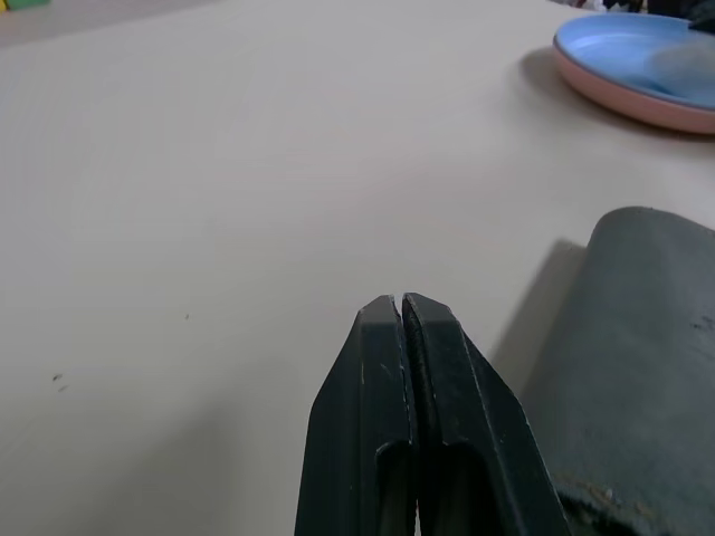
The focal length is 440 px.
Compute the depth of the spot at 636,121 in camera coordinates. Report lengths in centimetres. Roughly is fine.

~32 centimetres

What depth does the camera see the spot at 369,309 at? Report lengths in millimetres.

~83 millimetres

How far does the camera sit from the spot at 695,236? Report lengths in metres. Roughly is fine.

~0.18 metres

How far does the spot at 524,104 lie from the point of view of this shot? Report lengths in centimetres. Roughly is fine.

~32 centimetres

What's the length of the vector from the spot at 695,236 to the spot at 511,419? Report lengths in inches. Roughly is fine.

~6 inches

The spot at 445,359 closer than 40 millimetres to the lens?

no

